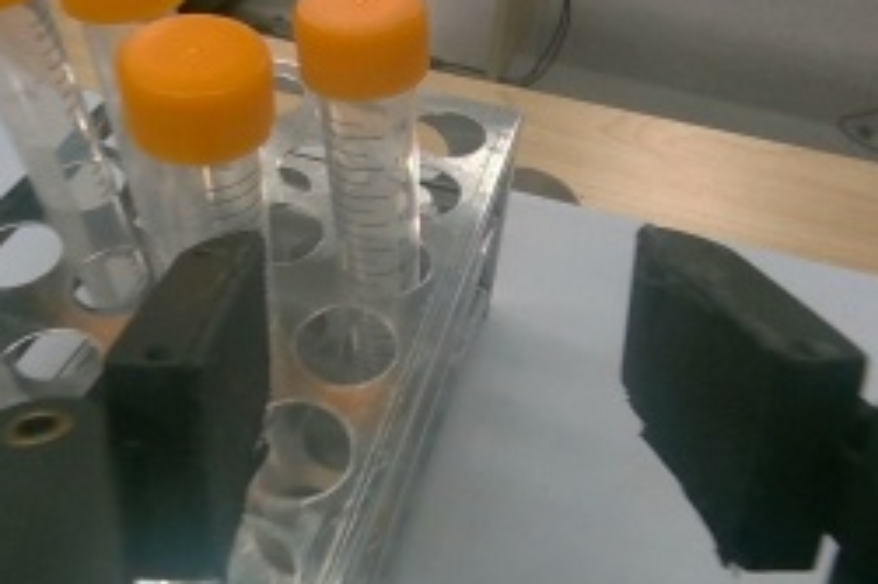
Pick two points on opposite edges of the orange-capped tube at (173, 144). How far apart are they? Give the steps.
Physical size: about 2.0 cm
Endpoints: (124, 147), (264, 140)
Size in the image = sqrt((264 - 124)^2 + (147 - 140)^2) = 140 px
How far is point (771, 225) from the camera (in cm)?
30.6
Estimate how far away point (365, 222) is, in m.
0.137
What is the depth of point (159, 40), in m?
0.101
